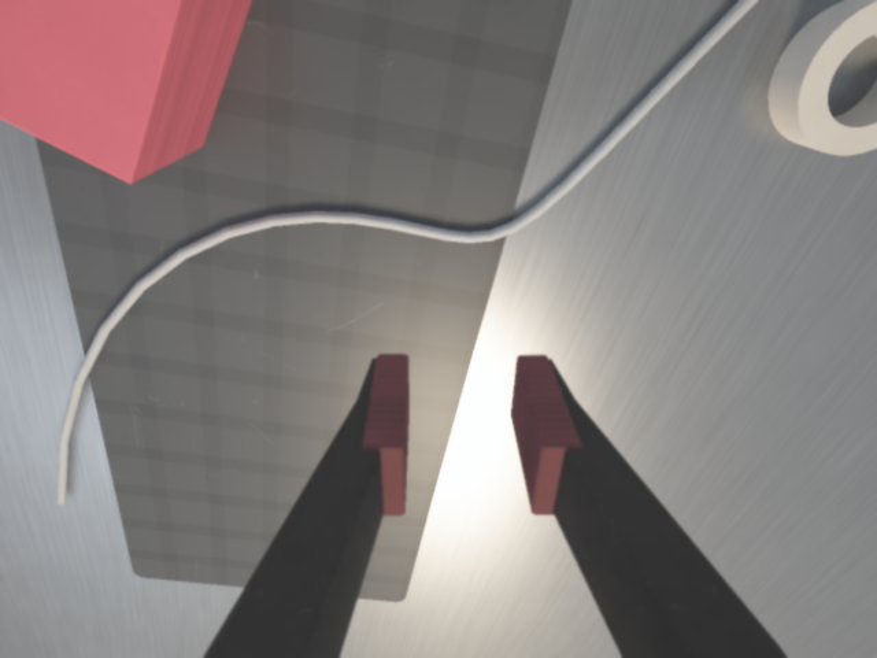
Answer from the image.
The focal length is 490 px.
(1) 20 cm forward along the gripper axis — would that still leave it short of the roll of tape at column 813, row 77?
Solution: No.
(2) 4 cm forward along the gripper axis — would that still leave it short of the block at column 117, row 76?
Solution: Yes.
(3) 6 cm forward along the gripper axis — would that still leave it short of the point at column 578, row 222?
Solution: Yes.
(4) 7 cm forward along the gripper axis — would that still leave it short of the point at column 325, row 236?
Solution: Yes.
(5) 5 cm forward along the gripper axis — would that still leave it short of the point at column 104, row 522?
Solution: Yes.
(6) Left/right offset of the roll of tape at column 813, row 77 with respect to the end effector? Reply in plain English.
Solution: Compared with the fingertips, the roll of tape at column 813, row 77 sits off to the side by 13.1 cm to the right.
